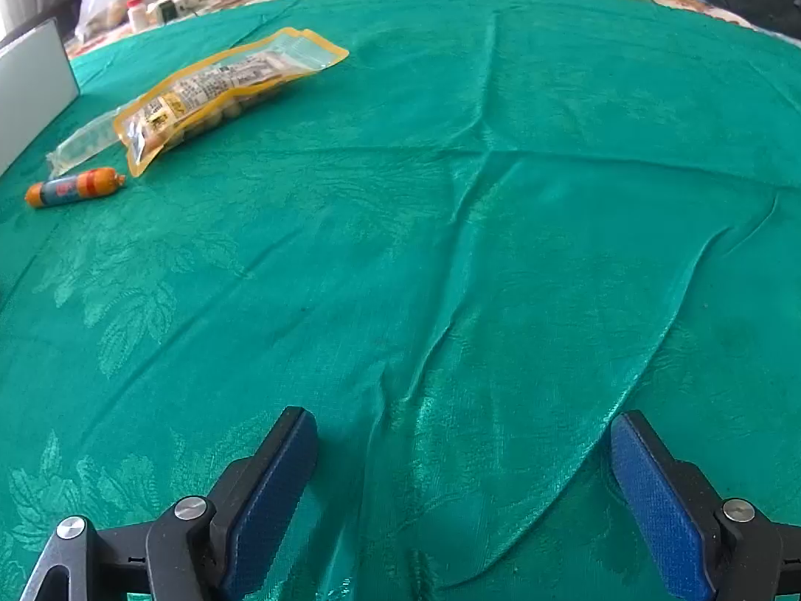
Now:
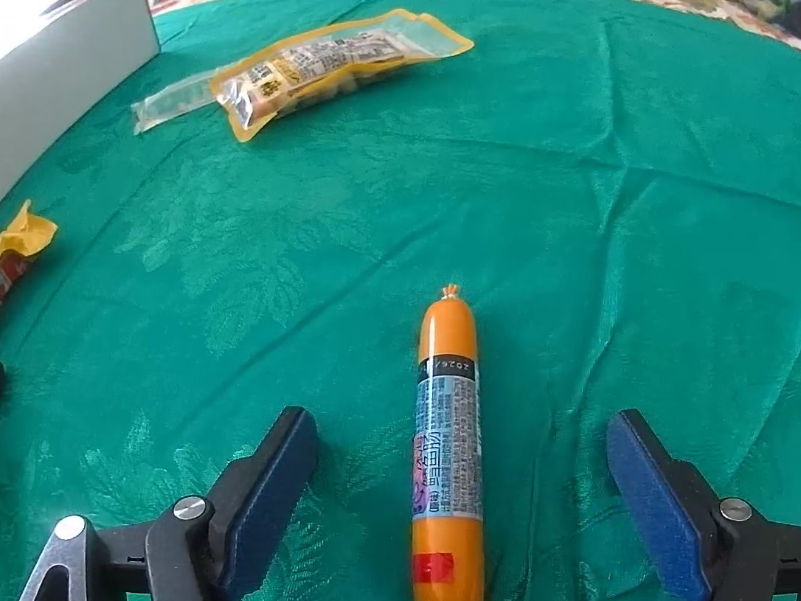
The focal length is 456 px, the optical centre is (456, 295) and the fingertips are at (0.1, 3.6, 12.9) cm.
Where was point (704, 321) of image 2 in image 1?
[561, 297]
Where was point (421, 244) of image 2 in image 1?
[278, 254]
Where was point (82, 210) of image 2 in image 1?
[7, 257]
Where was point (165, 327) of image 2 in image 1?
[69, 356]
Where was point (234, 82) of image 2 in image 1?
[133, 119]
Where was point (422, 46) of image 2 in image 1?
[302, 61]
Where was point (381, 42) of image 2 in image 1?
[262, 64]
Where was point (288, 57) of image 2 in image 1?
[177, 89]
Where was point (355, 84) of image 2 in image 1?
[239, 108]
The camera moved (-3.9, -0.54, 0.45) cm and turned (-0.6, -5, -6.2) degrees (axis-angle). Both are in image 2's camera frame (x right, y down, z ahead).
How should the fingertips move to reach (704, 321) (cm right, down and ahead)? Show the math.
In image 1: (561, 297)
Lens distortion: too large to triangulate
Depth ≈ 14.3 cm
Right of the camera ≈ 8.7 cm
Down from the camera ≈ 0.9 cm
Offset = (right, down, depth) − fingertips = (8.7, 0.9, 14.3) − (0.1, 3.6, 12.9) = (8.6, -2.7, 1.4) cm
If I closed now, would that point be between the fingertips? no
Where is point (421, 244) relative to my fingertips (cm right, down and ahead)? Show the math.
In image 1: (278, 254)
Lens distortion: too large to triangulate
Depth ≈ 16.6 cm
Right of the camera = (x − centre x) × depth ÷ focal length = (421 − 456) × 16.6 ÷ 456 = -1.3 cm
Down from the camera = (y − centre y) × depth ÷ focal length = (244 − 295) × 16.6 ÷ 456 = -1.9 cm
Offset = (right, down, depth) − fingertips = (-1.3, -1.9, 16.6) − (0.1, 3.6, 12.9) = (-1.4, -5.5, 3.7) cm
If I closed now, would that point be between the fingertips? no
